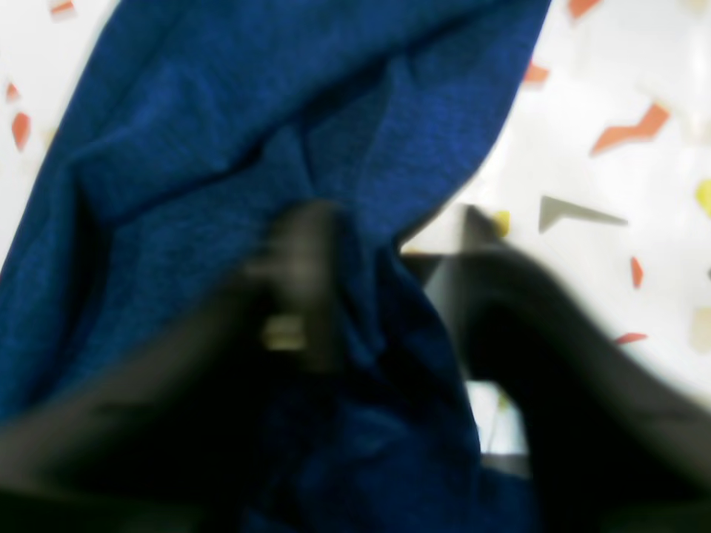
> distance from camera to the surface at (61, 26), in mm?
roughly 133 millimetres
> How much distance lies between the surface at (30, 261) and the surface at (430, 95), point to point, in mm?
roughly 119 millimetres
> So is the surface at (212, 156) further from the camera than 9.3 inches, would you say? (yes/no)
no
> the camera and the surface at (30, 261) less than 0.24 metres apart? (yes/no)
yes
